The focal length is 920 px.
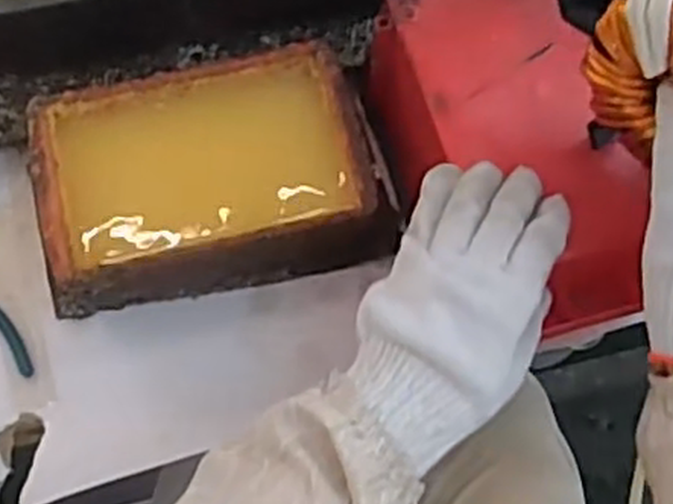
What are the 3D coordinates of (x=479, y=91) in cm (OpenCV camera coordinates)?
(8.5, -9.6, 54.9)

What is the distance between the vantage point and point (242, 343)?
605 millimetres

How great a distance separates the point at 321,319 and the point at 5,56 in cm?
29.7

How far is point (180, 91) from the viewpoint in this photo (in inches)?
23.87

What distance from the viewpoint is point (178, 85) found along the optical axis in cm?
60.6

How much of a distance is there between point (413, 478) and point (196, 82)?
30.4 cm

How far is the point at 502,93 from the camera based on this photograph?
54.9 cm

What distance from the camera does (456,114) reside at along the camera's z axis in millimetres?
541

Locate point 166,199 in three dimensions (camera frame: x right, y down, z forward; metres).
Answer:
(-0.112, -0.035, 0.613)

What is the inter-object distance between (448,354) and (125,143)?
281 millimetres

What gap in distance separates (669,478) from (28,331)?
393 mm

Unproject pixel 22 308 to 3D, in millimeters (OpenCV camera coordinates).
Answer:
(-203, 37, 602)

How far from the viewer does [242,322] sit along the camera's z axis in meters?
0.610

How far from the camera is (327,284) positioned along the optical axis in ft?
2.012

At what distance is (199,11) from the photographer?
644 millimetres

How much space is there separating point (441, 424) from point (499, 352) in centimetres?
4.4

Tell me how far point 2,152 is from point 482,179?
13.48 inches

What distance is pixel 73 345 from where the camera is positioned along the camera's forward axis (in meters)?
0.594
